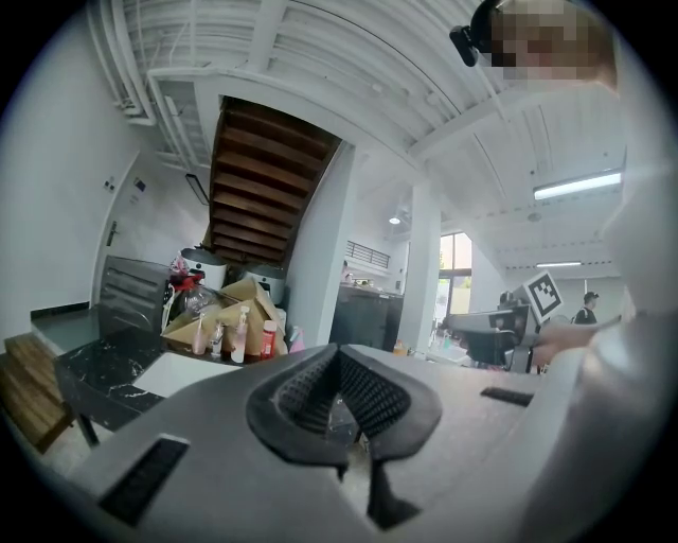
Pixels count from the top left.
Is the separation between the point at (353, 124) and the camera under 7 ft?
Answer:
yes
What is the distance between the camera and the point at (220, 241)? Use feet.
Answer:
7.9
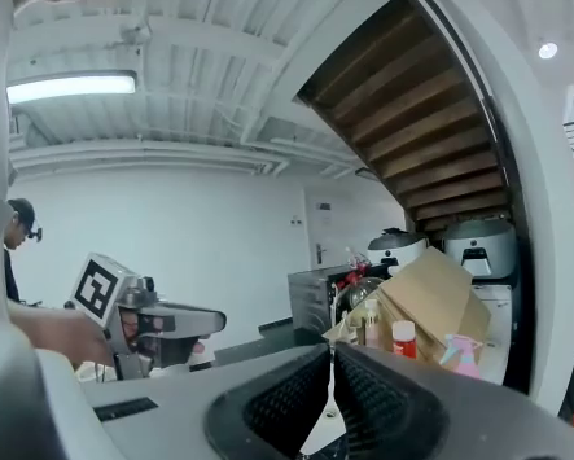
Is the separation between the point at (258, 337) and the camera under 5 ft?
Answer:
no
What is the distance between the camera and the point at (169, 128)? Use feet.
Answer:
7.4
